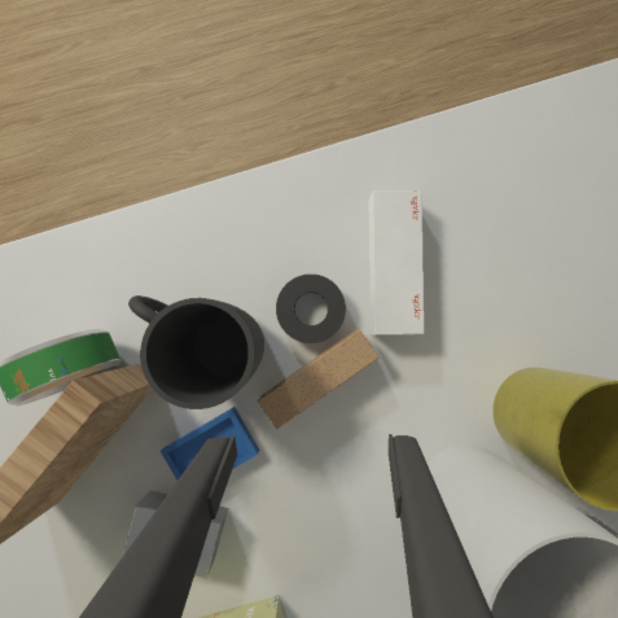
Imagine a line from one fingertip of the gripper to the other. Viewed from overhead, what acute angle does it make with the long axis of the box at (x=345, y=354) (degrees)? 34 deg
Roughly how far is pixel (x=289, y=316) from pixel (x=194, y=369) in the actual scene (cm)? 9.8 cm
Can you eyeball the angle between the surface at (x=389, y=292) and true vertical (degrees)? 90 deg
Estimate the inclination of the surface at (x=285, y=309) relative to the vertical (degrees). 90 deg
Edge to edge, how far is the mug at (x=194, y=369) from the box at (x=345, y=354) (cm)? 2.1 cm
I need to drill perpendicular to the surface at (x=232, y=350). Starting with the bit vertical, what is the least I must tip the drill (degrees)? 0 deg
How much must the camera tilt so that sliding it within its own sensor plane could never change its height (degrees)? 2 deg
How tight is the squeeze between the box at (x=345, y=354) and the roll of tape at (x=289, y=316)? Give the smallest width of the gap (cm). 0.9 cm
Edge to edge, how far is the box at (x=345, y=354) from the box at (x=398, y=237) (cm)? 0.8 cm
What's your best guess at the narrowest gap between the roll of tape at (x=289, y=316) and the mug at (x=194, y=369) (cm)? 1.7 cm
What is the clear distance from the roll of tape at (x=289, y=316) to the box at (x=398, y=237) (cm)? 2.5 cm
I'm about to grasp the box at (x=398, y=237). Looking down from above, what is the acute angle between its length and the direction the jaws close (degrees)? 90 deg
